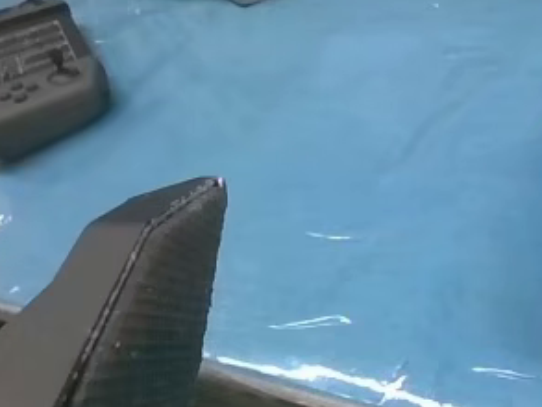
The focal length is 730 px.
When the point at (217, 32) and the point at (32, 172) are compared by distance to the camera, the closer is the point at (32, 172).
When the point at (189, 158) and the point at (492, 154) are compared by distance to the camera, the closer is the point at (492, 154).
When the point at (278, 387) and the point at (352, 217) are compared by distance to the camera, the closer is the point at (278, 387).
